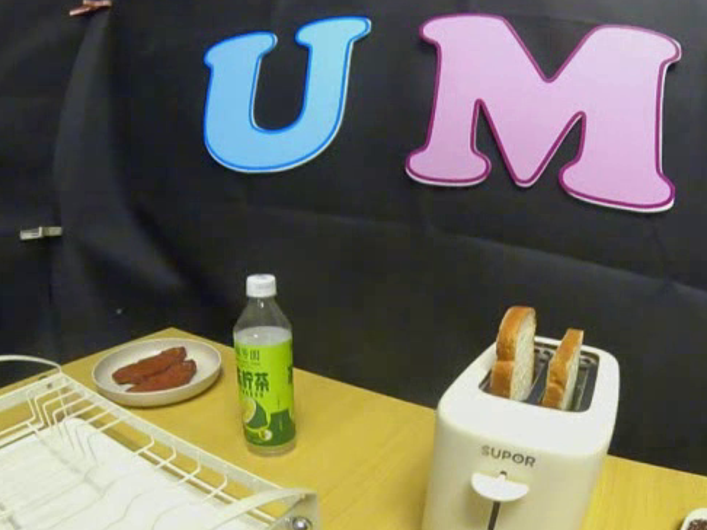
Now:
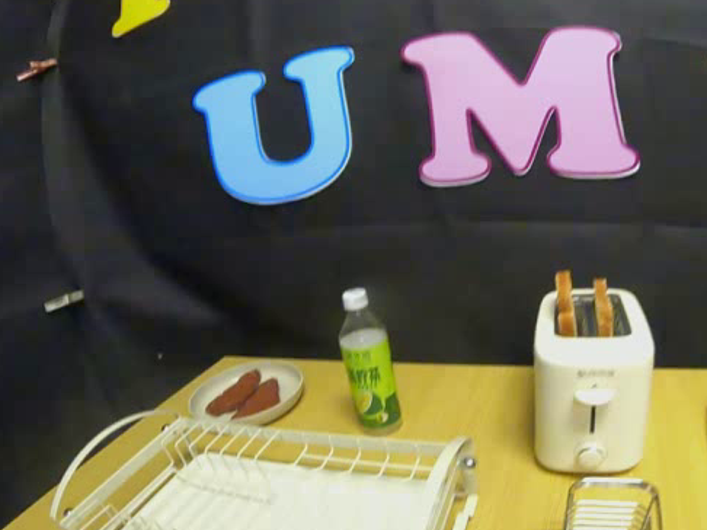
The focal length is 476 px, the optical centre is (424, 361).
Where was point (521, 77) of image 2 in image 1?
[549, 73]
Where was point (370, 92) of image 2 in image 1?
[379, 69]
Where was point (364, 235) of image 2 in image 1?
[335, 226]
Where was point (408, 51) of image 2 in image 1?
[427, 28]
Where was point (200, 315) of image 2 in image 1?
[164, 278]
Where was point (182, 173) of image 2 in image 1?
[176, 127]
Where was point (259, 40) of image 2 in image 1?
[284, 2]
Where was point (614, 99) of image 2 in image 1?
[658, 117]
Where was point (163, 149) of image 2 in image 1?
[167, 99]
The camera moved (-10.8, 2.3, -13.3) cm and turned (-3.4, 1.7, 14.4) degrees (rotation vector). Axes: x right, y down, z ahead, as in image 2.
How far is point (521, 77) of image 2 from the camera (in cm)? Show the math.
Match in image 1: (549, 73)
Lens distortion: too large to triangulate
Depth by eye ~ 59.1 cm
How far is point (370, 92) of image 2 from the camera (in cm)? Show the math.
Match in image 1: (379, 69)
Lens distortion: too large to triangulate
Depth by eye ~ 64.1 cm
